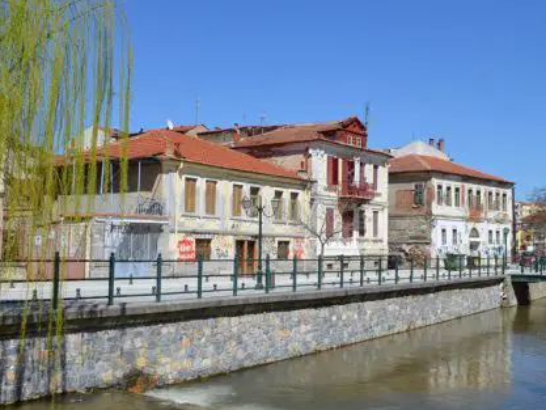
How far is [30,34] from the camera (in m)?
10.6

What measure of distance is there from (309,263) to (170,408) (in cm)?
2429

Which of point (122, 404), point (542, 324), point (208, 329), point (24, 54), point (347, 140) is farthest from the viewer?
point (347, 140)

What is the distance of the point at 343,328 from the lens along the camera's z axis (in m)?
23.6

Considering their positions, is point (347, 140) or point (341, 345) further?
point (347, 140)

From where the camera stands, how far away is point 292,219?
126 feet

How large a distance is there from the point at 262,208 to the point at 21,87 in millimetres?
22655

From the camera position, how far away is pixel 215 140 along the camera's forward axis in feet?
154

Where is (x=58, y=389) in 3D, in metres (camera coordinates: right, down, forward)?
(-3.97, 3.41, 13.80)

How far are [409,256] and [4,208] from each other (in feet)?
139

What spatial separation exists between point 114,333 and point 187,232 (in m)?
17.1

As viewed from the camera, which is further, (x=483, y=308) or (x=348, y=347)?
(x=483, y=308)

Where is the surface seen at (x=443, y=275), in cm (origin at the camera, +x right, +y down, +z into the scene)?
(811, 336, 3645)

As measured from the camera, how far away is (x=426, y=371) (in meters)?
20.5

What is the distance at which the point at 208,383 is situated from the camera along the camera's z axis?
16.8 m

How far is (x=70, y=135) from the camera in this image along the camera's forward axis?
1094cm

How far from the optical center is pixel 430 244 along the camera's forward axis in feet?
167

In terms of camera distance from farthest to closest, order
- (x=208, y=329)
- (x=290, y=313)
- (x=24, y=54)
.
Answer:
(x=290, y=313) > (x=208, y=329) > (x=24, y=54)

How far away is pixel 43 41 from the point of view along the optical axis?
10.7 metres

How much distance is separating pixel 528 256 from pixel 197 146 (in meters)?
38.3

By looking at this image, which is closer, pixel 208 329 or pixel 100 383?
pixel 100 383

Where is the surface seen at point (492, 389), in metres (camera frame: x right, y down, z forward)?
(5.21, 4.38, 18.30)

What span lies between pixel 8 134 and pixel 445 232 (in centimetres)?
4504
